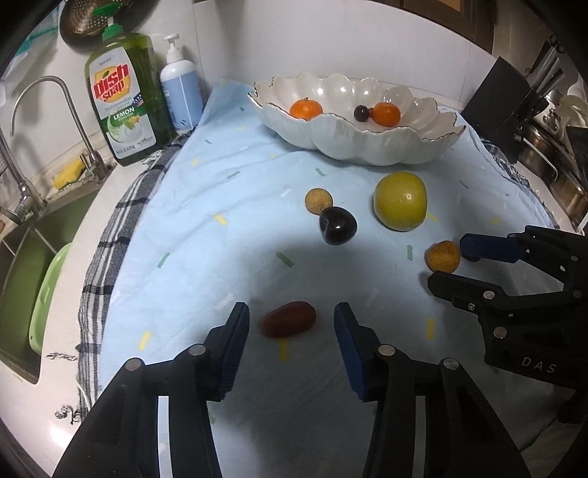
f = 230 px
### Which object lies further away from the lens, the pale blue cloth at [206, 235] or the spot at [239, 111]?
The spot at [239, 111].

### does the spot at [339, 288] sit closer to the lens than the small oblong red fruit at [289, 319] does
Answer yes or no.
No.

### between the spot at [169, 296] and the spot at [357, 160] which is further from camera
The spot at [357, 160].

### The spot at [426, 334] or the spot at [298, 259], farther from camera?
The spot at [298, 259].

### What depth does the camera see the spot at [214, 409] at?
Around 98 millimeters.

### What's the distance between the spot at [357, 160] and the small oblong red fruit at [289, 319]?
Around 176 millimeters.

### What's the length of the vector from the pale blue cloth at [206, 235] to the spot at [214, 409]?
Around 129 millimeters.

